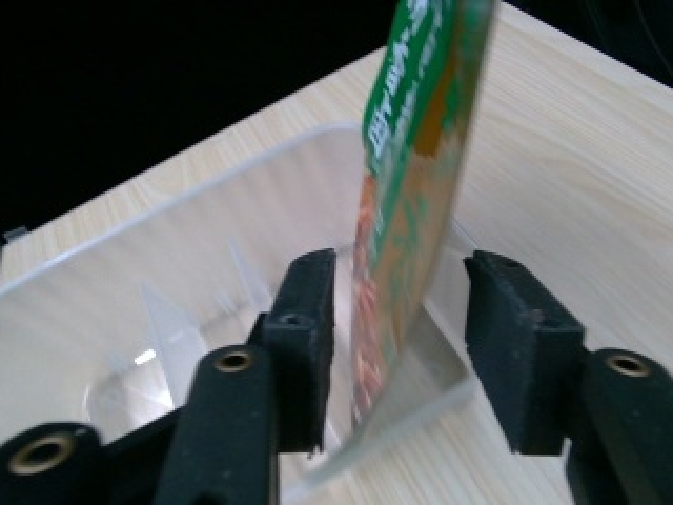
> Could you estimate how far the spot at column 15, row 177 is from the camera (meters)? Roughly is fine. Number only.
0.65
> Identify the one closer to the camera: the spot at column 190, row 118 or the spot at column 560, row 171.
spot at column 560, row 171
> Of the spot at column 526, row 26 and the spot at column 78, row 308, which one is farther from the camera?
spot at column 526, row 26
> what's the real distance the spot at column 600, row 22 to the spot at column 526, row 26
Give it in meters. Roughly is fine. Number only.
0.94
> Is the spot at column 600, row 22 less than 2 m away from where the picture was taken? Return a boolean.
True
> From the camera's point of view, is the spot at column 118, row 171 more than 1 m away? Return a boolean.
False
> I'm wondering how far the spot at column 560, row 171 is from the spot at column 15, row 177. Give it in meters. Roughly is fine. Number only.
0.69
